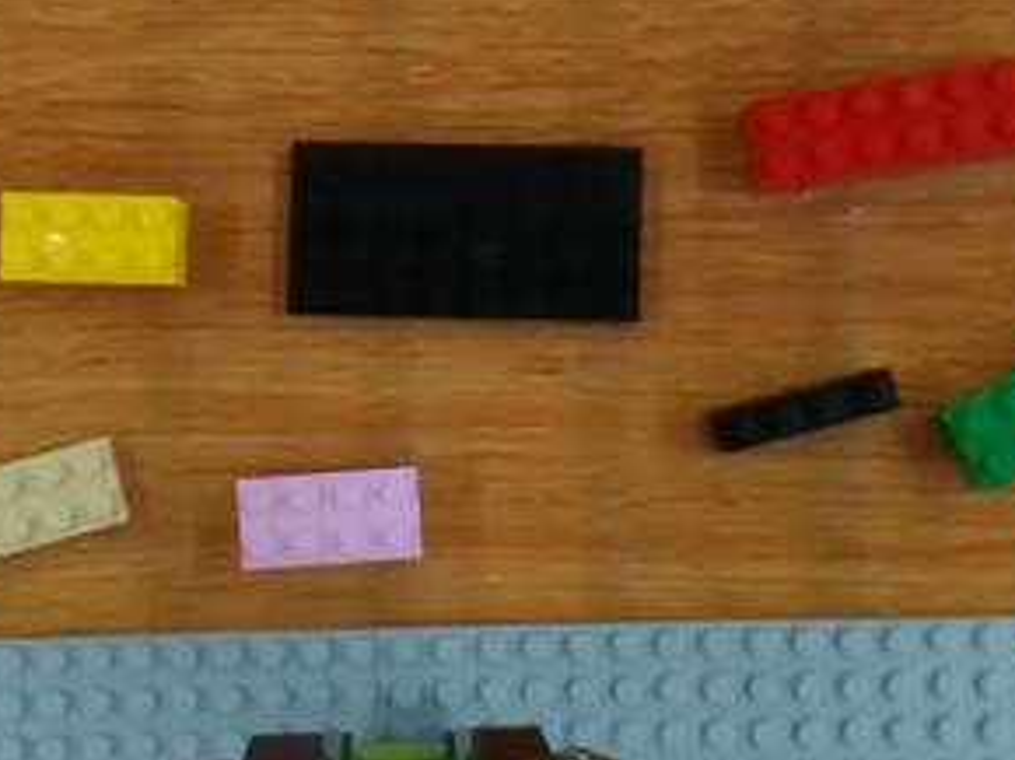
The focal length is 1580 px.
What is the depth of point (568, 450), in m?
0.280
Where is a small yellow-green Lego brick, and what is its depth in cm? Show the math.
Location: (82, 239)
Endpoints: (1, 239), (187, 239)
Size in pixels = 187 - 1 = 186 px
True size ≈ 3.2 cm
Depth = focal length · true size / size in pixels = 1580 · 3.2 / 186 = 27.2 cm
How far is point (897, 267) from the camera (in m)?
0.280
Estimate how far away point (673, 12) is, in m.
0.283
